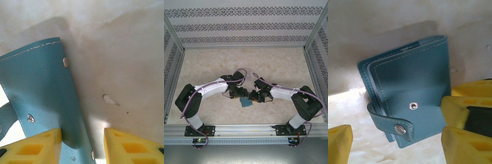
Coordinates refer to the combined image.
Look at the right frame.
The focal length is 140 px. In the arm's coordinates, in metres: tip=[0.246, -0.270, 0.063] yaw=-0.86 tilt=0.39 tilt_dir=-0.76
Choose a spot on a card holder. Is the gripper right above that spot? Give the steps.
Card holder: pixel (408, 89)
Going straight down, the gripper lands at: (391, 122)
Offset right in the image ~ 0.020 m
Offset up in the image ~ 0.019 m
Image right, in the arm's axes = (cos(yaw), sin(yaw)) = (cos(-0.86), sin(-0.86)) = (0.652, -0.758)
Image up, in the arm's axes = (-sin(yaw), cos(yaw)) = (0.758, 0.652)
Move = offset right * image right + offset up * image up = 0.020 * (0.652, -0.758) + 0.019 * (0.758, 0.652) = (0.027, -0.003) m
Goal = tip + move = (0.246, -0.270) + (0.027, -0.003) = (0.273, -0.273) m
Distance to move = sqrt(0.027**2 + (-0.003)**2) = 0.027 m
Lined up (within 0.02 m)? 0.027 >= 0.02, so no
